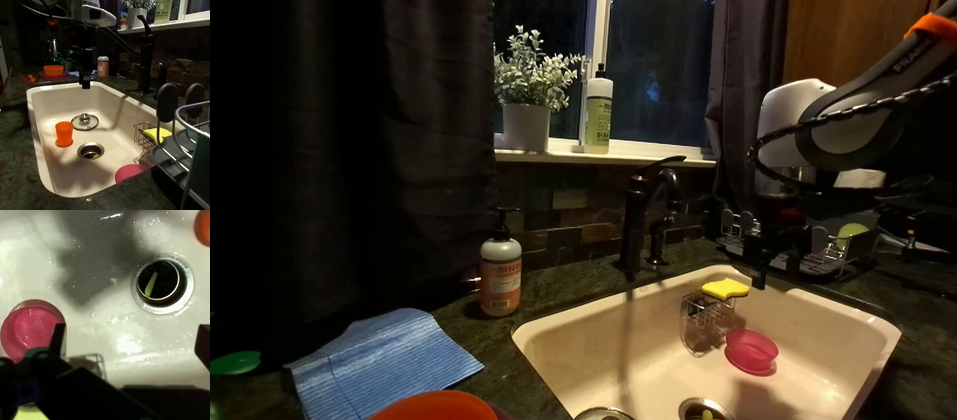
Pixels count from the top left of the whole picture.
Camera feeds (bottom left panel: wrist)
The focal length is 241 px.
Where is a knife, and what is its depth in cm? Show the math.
Location: (151, 284)
Edges: (146, 296), (154, 271)
Apparent size = sqrt((154 - 146)**2 + (296 - 271)**2) = 26 px
Actual size ~ 4.9 cm
Distance = focal length * actual size / apparent size = 241 * 4.9 / 26 = 45.4 cm
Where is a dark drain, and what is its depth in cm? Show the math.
Location: (189, 283)
Edges: (131, 283), (194, 283)
Apparent size = 194 - 131 = 63 px
Actual size ~ 11.3 cm
Distance = focal length * actual size / apparent size = 241 * 11.3 / 63 = 43.2 cm
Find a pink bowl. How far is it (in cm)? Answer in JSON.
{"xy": [30, 327], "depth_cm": 48.2}
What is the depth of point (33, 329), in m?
0.48
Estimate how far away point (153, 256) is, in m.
0.43
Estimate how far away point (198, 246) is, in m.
0.42
